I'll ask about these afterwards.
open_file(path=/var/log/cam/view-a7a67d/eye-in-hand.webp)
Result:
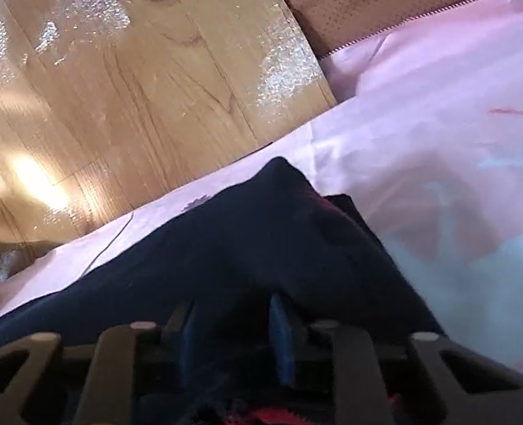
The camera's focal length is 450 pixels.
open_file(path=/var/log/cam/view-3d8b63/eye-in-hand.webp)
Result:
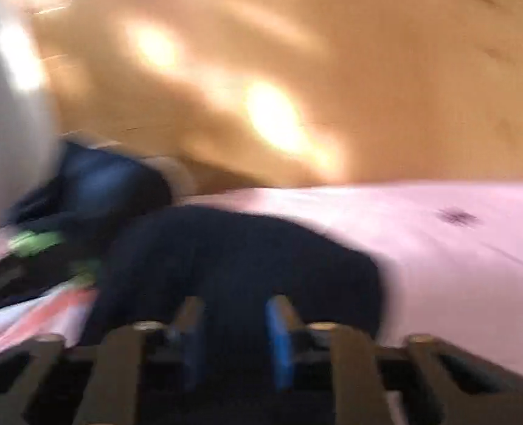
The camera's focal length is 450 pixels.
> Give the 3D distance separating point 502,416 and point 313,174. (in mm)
approximately 490 millimeters
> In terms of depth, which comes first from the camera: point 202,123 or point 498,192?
point 498,192
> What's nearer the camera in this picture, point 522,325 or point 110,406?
point 110,406
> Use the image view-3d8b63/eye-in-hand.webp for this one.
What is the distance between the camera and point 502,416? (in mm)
approximately 59 millimeters
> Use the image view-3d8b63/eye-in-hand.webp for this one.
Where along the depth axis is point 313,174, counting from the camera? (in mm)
approximately 541 millimeters
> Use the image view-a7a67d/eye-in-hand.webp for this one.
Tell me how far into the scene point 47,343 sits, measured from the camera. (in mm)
approximately 82 millimeters
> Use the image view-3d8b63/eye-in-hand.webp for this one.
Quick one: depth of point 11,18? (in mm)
approximately 615 millimeters
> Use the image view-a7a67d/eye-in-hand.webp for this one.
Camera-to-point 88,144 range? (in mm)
approximately 555 millimeters
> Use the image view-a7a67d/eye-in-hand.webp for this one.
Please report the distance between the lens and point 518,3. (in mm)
approximately 419 millimeters
